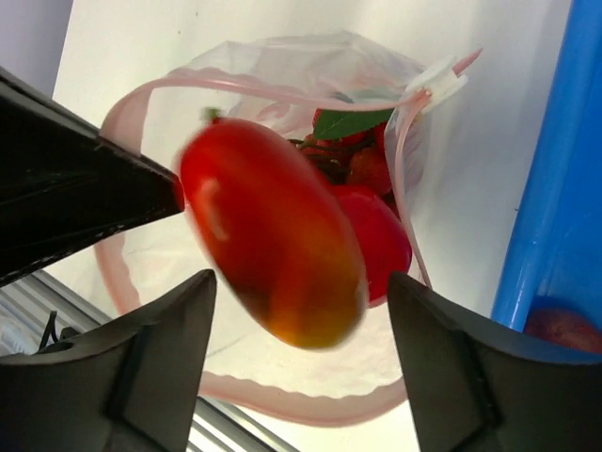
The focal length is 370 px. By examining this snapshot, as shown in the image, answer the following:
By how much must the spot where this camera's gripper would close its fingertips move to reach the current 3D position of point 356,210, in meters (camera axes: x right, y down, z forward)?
(0.028, -0.030, 0.043)

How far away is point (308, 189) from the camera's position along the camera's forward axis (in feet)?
0.432

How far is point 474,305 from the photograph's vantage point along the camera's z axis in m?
0.326

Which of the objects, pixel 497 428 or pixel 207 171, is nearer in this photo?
pixel 497 428

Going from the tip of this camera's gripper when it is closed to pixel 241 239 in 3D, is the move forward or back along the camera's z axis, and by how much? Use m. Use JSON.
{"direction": "back", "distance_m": 0.022}

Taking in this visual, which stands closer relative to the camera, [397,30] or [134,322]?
[134,322]

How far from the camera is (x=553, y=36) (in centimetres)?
29.7

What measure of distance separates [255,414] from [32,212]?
0.383 meters

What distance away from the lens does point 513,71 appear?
0.310 metres

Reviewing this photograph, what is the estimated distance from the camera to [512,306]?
20.7 centimetres

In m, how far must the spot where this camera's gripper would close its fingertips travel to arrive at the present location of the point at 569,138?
0.165

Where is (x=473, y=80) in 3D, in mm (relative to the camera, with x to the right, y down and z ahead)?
(149, -132, 323)

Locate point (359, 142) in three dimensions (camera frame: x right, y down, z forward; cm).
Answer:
(3.6, -5.6, 23.8)

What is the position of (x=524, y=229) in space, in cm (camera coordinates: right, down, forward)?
(12.3, 0.0, 20.4)

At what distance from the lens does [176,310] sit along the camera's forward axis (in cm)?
10.3

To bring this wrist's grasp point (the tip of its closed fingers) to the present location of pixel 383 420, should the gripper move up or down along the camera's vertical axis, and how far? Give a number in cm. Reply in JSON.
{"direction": "down", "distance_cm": 16.9}

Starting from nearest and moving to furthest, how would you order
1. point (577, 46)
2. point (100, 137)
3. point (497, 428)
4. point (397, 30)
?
1. point (497, 428)
2. point (100, 137)
3. point (577, 46)
4. point (397, 30)

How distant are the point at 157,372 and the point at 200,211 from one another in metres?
0.057

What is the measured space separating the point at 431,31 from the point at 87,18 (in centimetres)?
49.2

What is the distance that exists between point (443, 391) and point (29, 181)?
0.130 meters

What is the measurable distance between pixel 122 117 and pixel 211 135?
0.099 ft

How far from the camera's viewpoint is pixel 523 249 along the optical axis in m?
0.204

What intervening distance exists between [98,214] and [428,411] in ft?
0.404

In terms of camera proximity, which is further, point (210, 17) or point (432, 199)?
point (210, 17)

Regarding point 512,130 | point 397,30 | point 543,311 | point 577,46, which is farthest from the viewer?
point 397,30

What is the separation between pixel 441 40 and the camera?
333 millimetres

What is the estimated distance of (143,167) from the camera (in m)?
0.131
